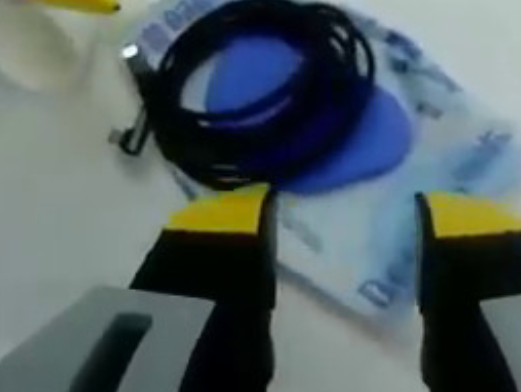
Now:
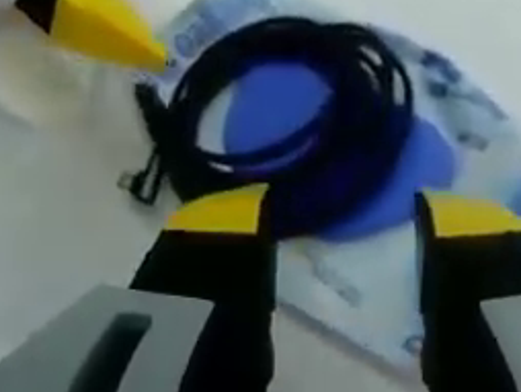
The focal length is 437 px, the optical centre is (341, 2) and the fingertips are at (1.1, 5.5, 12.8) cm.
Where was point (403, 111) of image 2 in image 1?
[365, 81]
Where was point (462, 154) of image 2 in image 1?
[418, 123]
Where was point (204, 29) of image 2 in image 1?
[190, 7]
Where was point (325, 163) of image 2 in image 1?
[296, 123]
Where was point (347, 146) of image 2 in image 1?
[316, 110]
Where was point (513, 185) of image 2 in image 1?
[465, 152]
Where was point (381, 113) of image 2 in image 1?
[346, 82]
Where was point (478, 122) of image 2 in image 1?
[434, 94]
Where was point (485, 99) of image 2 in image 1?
[441, 75]
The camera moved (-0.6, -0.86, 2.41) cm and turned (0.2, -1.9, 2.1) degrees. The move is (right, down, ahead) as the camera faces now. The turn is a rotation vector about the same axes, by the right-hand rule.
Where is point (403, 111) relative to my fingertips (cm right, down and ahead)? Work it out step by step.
Match in image 1: (365, 81)
Lens distortion: too large to triangulate
Estimated depth ≈ 17.6 cm
Right of the camera ≈ 2.6 cm
Down from the camera ≈ 4.5 cm
Offset = (right, down, depth) - fingertips = (2.6, 4.5, 17.6) - (1.1, 5.5, 12.8) = (1.5, -1.0, 4.8) cm
Between the fingers? no
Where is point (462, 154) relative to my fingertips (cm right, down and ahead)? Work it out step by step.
Match in image 1: (418, 123)
Lens distortion: too large to triangulate
Estimated depth ≈ 16.8 cm
Right of the camera ≈ 5.0 cm
Down from the camera ≈ 6.3 cm
Offset = (right, down, depth) - fingertips = (5.0, 6.3, 16.8) - (1.1, 5.5, 12.8) = (3.9, 0.8, 4.0) cm
Between the fingers? no
